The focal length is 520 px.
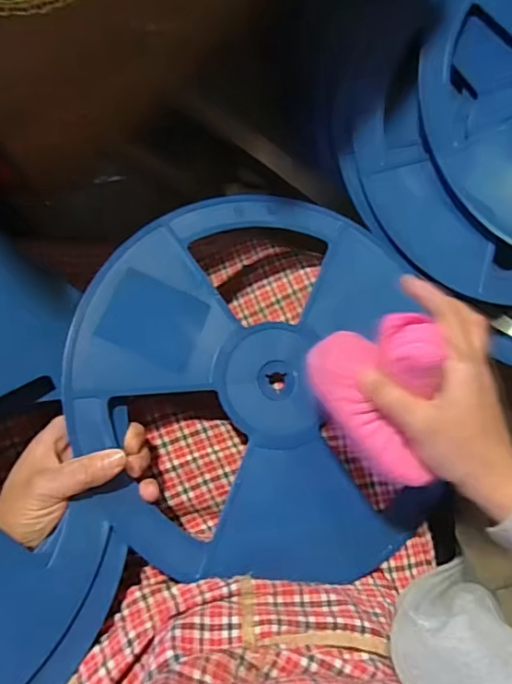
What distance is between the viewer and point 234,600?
1.106 feet

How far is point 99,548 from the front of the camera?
0.349m

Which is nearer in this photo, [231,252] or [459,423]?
[459,423]

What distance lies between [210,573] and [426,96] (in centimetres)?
44.4

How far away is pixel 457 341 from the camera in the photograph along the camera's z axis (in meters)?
0.366

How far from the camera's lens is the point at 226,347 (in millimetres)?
418

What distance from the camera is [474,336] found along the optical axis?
370 mm

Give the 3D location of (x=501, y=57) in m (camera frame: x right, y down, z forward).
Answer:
(0.232, -0.269, 0.488)

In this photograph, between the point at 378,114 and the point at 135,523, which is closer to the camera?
the point at 135,523

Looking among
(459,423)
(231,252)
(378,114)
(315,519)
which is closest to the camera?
(459,423)

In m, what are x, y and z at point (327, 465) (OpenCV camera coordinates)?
(0.057, 0.098, 0.413)

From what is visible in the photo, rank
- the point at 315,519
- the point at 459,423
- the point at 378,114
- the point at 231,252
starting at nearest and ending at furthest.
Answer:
the point at 459,423 < the point at 315,519 < the point at 378,114 < the point at 231,252

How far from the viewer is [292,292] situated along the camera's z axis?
48.9 centimetres

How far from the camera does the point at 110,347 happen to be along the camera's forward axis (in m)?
0.389

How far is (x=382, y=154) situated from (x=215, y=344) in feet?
0.767

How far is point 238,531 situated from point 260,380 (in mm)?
116

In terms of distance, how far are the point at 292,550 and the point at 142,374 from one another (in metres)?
0.175

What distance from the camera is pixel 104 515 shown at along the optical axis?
35.4 cm

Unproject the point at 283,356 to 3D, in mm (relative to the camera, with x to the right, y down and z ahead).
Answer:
(22, 12, 427)

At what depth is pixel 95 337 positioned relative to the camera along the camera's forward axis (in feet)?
1.266

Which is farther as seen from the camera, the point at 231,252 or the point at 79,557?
the point at 231,252

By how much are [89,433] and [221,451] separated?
0.112 meters

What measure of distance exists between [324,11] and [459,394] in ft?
1.337
